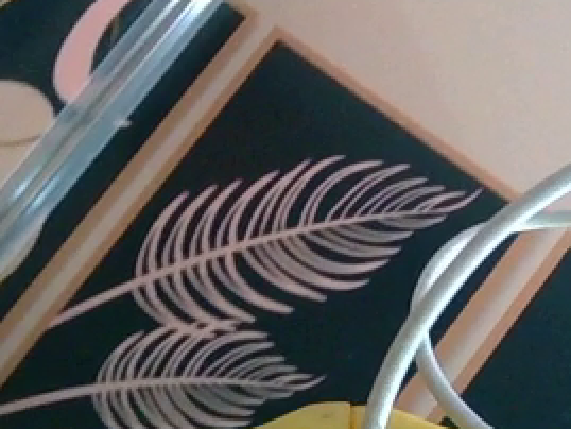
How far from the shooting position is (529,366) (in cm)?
73.2

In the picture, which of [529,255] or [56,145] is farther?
[56,145]

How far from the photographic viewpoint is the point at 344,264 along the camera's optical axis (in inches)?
31.09

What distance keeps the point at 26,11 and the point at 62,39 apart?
0.062 meters

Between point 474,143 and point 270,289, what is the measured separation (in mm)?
236

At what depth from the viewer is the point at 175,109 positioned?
33.91 inches

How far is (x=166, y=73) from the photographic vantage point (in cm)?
87.1

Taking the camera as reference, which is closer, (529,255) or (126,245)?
(529,255)

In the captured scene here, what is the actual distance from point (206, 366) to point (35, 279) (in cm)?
20.2

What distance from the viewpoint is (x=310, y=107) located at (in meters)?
0.826

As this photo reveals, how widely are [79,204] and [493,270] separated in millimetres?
416

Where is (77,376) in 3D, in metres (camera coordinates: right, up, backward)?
(-0.199, -0.154, -0.834)

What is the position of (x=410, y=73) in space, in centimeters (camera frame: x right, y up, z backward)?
(12.2, 13.8, -80.5)

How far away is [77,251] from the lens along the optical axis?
0.857 metres

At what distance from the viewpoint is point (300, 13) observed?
84.6 centimetres

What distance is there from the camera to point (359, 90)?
816 mm

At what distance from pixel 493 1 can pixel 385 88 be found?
0.135 metres

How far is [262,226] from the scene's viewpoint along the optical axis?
32.16 inches

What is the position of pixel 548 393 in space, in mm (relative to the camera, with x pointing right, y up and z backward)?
(227, -153, -724)

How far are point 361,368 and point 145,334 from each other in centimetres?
21.2
